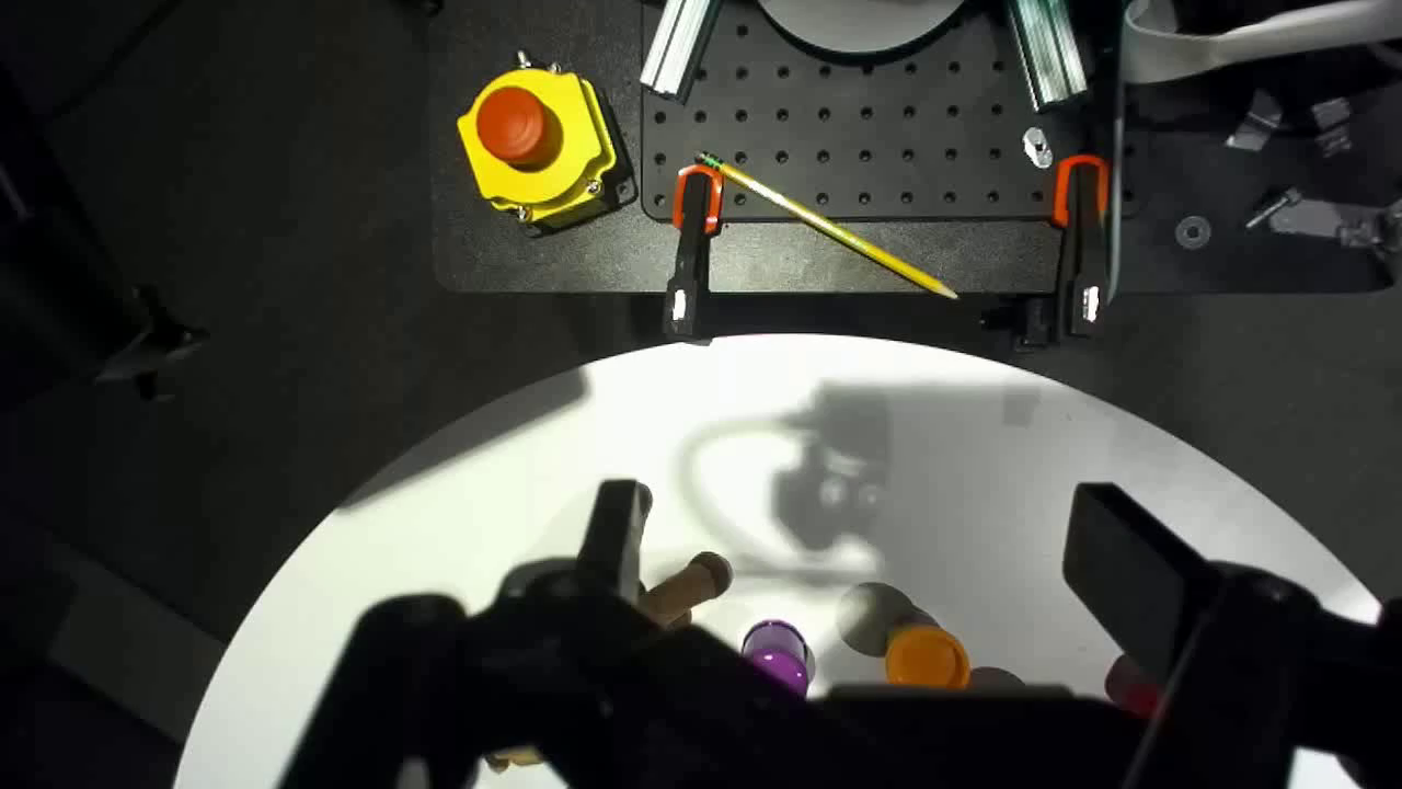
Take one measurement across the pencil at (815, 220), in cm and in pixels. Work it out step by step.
Real size: about 18.5 cm
Opposite edges: (697, 155), (956, 298)
Size in pixels = sqrt((956 - 697)^2 + (298 - 155)^2) = 296 px
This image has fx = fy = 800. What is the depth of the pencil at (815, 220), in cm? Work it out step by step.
Distance from the camera = focal length * real size / size in pixels = 800 * 18.5 / 296 = 50.0 cm
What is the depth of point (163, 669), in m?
1.497
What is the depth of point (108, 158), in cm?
143.1
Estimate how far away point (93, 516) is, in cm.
150.3
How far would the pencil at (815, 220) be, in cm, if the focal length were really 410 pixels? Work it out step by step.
Distance from the camera = focal length * real size / size in pixels = 410 * 18.5 / 296 = 25.6 cm
